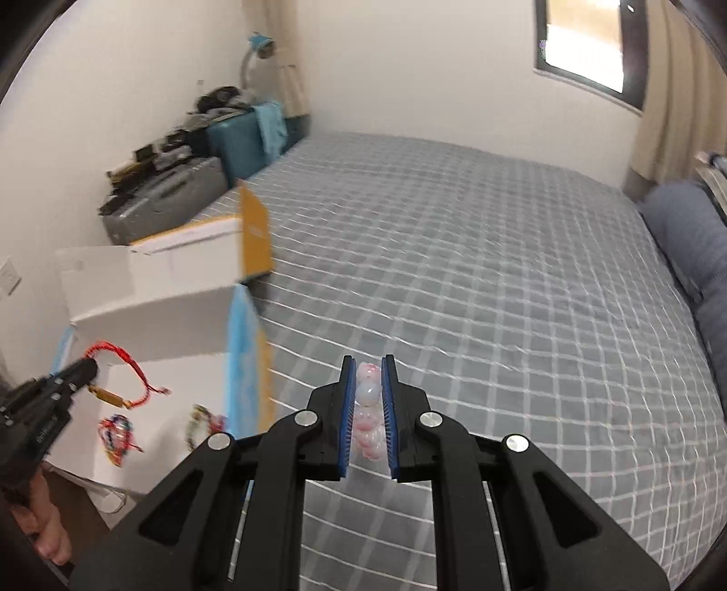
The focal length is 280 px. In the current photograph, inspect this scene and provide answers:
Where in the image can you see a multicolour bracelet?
[116,434]

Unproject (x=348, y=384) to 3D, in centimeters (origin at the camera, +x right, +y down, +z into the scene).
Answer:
(-0.8, 3.2, 9.7)

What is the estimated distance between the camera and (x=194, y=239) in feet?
1.554

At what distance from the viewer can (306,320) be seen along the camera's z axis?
41.5 cm

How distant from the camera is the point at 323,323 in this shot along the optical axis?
1.349 feet

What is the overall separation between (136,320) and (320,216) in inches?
19.56

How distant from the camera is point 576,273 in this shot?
0.505m

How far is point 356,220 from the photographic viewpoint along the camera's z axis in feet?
2.163

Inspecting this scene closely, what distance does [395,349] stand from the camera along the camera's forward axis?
375mm

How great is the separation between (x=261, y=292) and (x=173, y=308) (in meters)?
0.182

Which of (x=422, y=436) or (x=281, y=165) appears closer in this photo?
(x=422, y=436)

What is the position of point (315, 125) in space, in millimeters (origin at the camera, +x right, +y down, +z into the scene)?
(-266, -817, 1143)

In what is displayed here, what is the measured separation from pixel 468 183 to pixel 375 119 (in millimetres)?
547

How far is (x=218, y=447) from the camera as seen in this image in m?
0.059

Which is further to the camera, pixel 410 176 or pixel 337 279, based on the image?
pixel 410 176

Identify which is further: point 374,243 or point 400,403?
point 374,243

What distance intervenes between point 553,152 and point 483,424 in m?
1.079

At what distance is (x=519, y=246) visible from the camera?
575 millimetres
